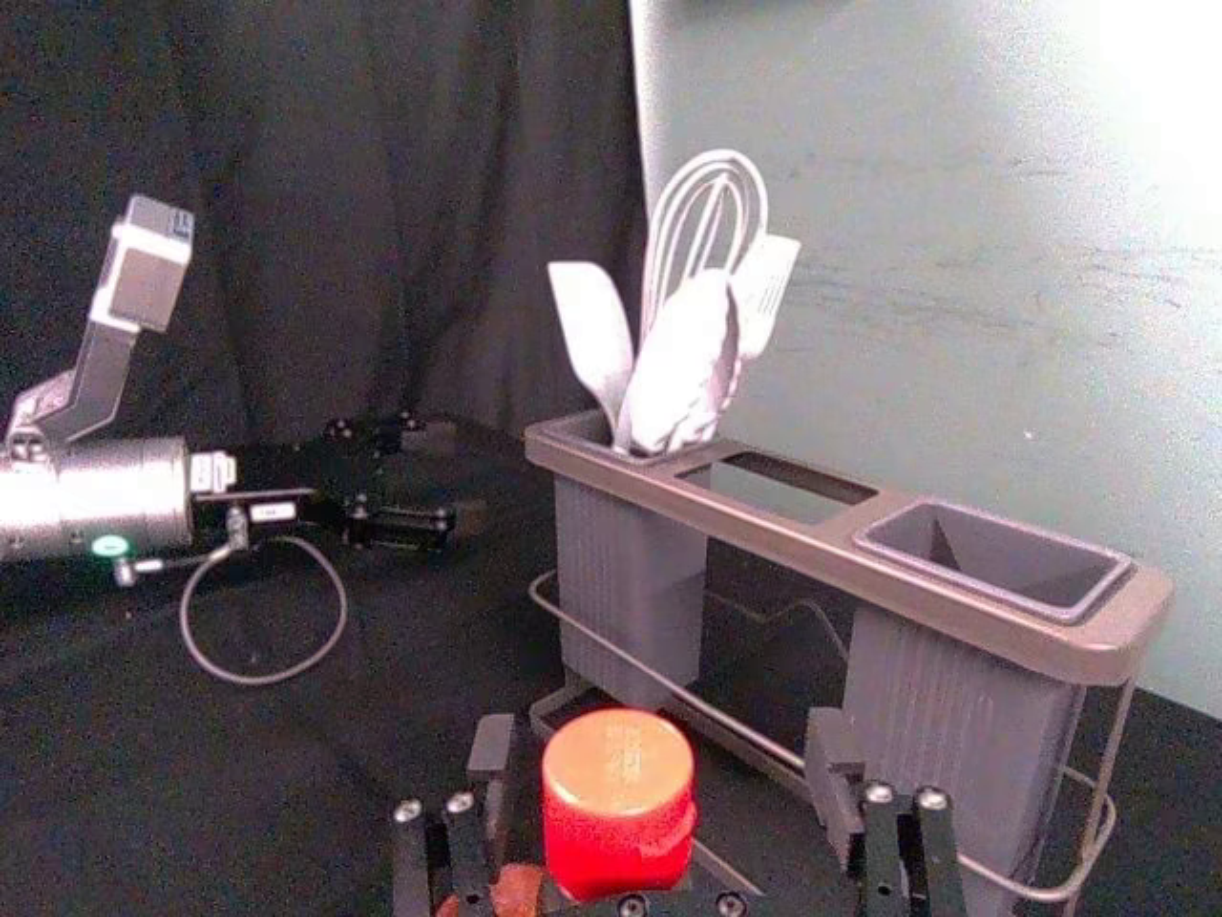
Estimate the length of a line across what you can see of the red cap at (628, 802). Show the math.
Actual size: about 2.8 cm
Endpoints: (545, 805), (692, 801)
Size in pixels = sqrt((692 - 545)^2 + (805 - 801)^2) = 147 px
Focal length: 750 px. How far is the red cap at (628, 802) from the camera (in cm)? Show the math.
Distance = focal length * actual size / size in pixels = 750 * 2.8 / 147 = 14.3 cm
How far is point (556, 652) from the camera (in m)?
0.45
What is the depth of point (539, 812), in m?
0.34
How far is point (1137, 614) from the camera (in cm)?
19.0
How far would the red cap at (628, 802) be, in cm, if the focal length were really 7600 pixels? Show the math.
Distance = focal length * actual size / size in pixels = 7600 * 2.8 / 147 = 144.8 cm
